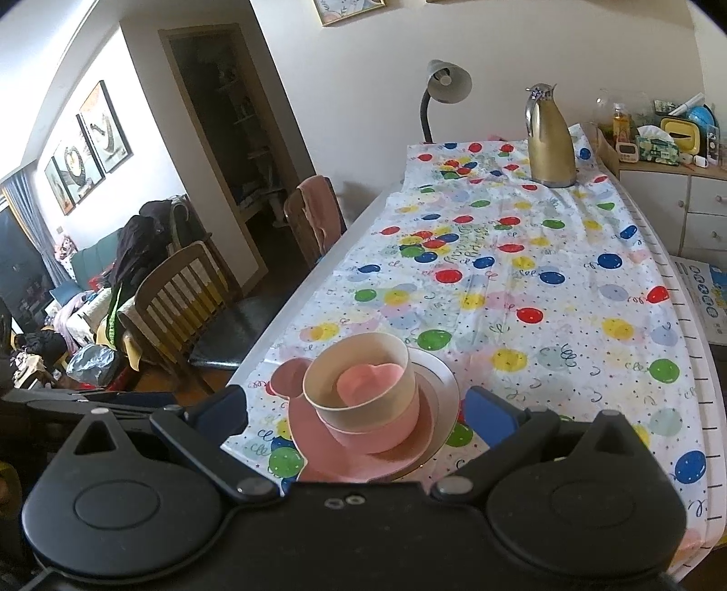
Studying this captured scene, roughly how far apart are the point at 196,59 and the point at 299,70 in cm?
235.0

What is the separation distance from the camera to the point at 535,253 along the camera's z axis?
57.2 centimetres

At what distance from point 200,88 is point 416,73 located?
8.771ft

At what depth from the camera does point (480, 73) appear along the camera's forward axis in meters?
0.98

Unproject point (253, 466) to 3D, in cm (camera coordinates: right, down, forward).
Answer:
(-13.7, 20.7, 40.0)

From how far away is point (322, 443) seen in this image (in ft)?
1.17

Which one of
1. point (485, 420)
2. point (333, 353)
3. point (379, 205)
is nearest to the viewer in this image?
point (485, 420)

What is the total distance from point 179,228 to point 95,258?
68.98 inches

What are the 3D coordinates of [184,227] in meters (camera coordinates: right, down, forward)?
(-1.135, -0.541, 1.983)

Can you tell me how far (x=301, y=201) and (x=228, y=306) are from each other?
58.5 cm

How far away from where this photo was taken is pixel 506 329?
458 millimetres

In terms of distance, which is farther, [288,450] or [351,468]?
[288,450]

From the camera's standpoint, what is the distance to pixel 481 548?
1.59 inches

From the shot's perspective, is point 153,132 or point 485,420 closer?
point 485,420

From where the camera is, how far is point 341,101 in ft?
4.15

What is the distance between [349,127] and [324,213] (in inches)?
16.16

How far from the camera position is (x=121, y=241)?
1.72 meters

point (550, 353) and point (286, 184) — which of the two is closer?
point (550, 353)

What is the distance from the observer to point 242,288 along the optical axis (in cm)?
241.0

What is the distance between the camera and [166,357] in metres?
1.77

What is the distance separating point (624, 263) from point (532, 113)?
1.564 ft

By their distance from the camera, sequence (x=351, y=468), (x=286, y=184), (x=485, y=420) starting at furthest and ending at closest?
(x=286, y=184) > (x=351, y=468) > (x=485, y=420)

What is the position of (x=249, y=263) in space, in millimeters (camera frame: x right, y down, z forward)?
(-831, -355, 2519)
